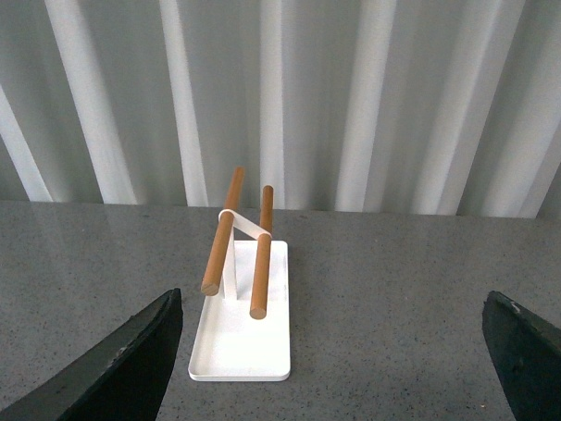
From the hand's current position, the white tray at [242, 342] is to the left.
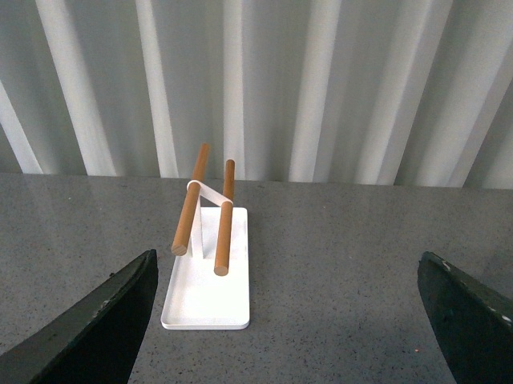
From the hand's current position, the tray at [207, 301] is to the left.
